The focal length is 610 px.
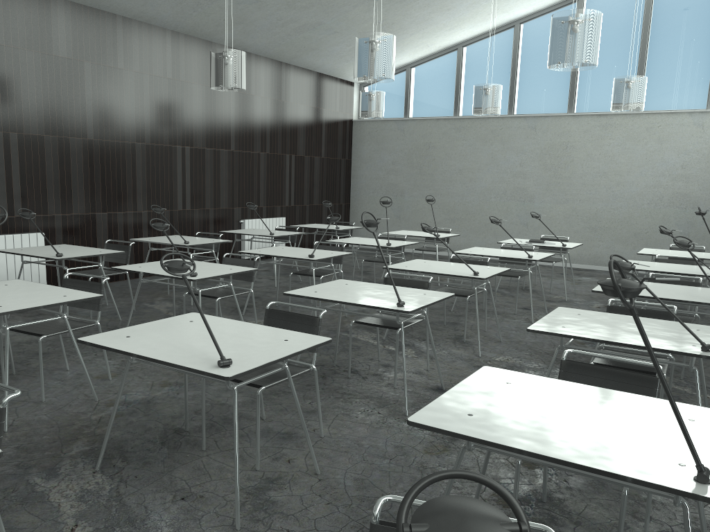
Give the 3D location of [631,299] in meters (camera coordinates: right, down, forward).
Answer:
(0.73, 0.09, 1.62)

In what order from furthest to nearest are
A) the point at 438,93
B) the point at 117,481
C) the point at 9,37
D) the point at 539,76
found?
the point at 438,93, the point at 539,76, the point at 9,37, the point at 117,481

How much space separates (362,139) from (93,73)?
590 centimetres

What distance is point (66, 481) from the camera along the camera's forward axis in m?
2.78

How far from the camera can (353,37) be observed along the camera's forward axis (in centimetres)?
985

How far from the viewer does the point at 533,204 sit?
1058 cm

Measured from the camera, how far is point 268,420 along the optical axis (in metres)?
3.53

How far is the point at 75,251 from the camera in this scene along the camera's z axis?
222 inches

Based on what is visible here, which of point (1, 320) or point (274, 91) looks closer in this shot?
point (1, 320)

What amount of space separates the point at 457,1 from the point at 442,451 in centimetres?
797

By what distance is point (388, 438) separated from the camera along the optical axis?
334cm

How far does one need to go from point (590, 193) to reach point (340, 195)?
15.2 feet

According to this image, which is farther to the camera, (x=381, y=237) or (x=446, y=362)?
(x=381, y=237)

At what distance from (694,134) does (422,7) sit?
4517 mm

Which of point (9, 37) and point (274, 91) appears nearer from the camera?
point (9, 37)

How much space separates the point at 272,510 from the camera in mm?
2603

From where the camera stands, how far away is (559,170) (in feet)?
33.8

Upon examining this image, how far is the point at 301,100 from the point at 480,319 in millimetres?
6084

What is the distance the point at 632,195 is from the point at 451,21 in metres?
4.06

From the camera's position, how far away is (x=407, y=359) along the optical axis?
4.80m

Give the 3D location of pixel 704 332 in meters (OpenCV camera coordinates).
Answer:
(1.79, 0.34, 3.15)

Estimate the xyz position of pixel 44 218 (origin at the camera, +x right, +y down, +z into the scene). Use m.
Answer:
(-3.47, -0.53, 6.88)

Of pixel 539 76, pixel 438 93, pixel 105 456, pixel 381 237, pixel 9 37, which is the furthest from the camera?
pixel 438 93
